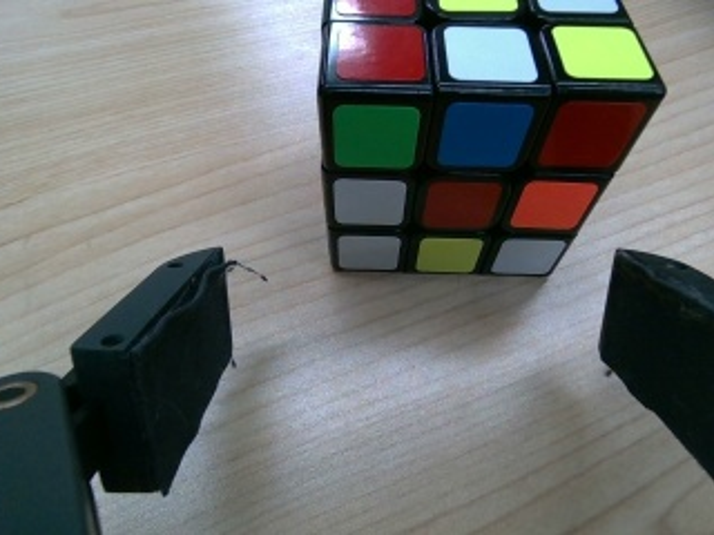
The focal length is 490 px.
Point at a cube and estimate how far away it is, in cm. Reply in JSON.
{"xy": [465, 143], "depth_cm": 7.8}
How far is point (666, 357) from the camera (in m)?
0.077
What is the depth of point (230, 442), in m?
0.102
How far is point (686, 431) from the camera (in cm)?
7.4
